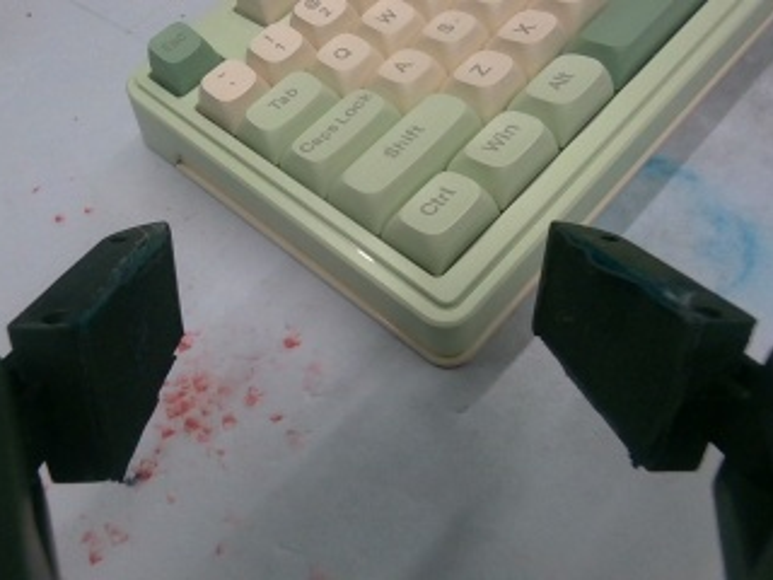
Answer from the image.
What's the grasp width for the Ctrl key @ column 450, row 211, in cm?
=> About 2.2 cm, judging by the image.
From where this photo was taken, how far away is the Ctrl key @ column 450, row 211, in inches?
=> About 4.6 in.
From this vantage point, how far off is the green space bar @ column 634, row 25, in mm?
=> 134 mm.
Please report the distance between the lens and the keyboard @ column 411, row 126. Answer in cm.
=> Depth: 13.2 cm.
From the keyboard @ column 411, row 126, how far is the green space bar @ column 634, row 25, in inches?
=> Around 2.5 in.
